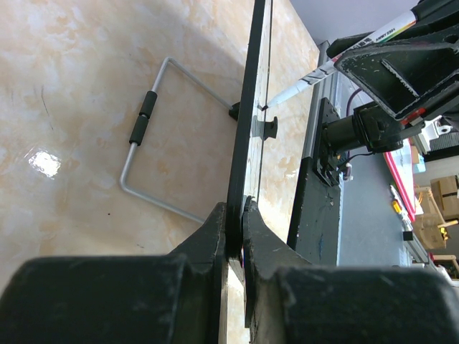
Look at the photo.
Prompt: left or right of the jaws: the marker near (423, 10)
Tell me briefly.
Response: The marker near (423, 10) lies to the gripper's right.

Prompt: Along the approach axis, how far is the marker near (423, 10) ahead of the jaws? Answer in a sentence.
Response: The remaining forward travel before the fingers are even with the marker near (423, 10) is 5in.

